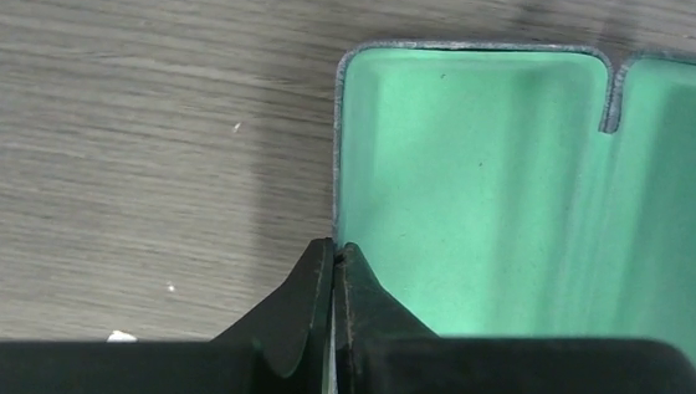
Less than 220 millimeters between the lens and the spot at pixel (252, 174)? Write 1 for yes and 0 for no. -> 1
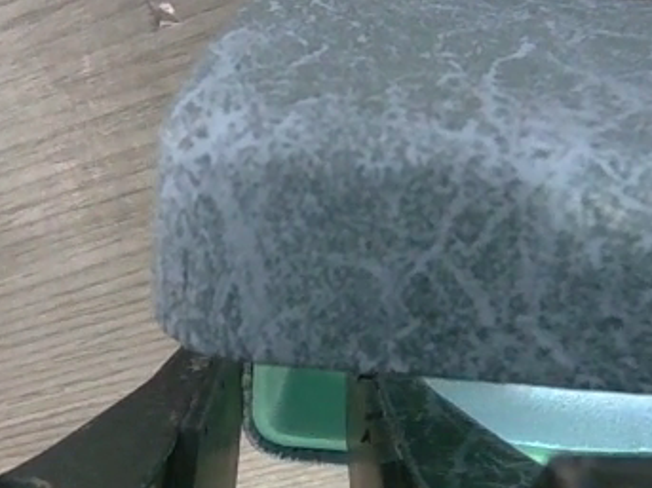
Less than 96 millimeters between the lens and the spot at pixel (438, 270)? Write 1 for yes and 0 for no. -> 1
